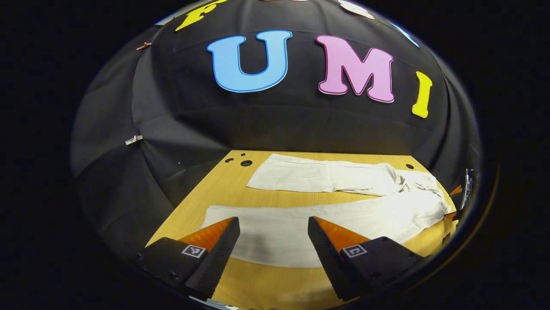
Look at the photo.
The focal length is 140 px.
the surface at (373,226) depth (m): 0.243
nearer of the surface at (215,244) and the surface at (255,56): surface at (215,244)
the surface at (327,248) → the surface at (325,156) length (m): 0.567
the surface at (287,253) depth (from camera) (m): 0.221
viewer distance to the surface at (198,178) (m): 0.703
